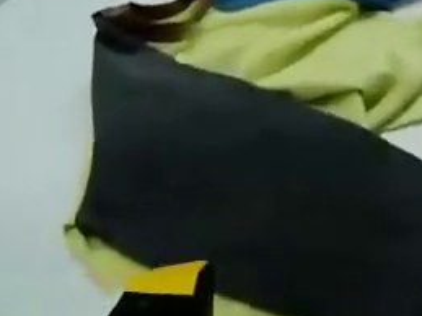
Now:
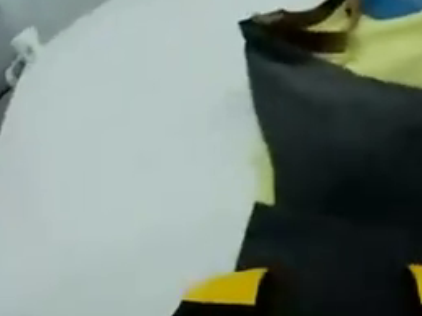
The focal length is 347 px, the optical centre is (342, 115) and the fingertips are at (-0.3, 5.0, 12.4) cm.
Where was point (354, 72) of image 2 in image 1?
[177, 60]
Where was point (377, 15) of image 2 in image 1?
[225, 7]
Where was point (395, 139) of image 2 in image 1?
[187, 122]
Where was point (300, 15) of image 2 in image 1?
[155, 8]
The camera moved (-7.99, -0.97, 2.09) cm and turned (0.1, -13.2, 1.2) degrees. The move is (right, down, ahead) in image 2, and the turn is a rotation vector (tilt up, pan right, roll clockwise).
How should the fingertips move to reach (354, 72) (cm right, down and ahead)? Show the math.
Match in image 1: (177, 60)
Lens distortion: too large to triangulate
Depth ≈ 25.7 cm
Right of the camera = (x - centre x) * depth / focal length = (354 - 342) * 25.7 / 347 = 0.9 cm
Down from the camera = (y - centre y) * depth / focal length = (72 - 115) * 25.7 / 347 = -3.2 cm
Offset = (right, down, depth) - fingertips = (0.9, -3.2, 25.7) - (-0.3, 5.0, 12.4) = (1.2, -8.2, 13.3) cm
If I closed now, would that point be between the fingertips? no
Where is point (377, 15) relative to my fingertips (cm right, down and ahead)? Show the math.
Match in image 1: (225, 7)
Lens distortion: too large to triangulate
Depth ≈ 33.8 cm
Right of the camera ≈ 3.5 cm
Down from the camera ≈ -10.1 cm
Offset = (right, down, depth) - fingertips = (3.5, -10.1, 33.8) - (-0.3, 5.0, 12.4) = (3.8, -15.1, 21.4) cm
If I closed now, would that point be between the fingertips? no
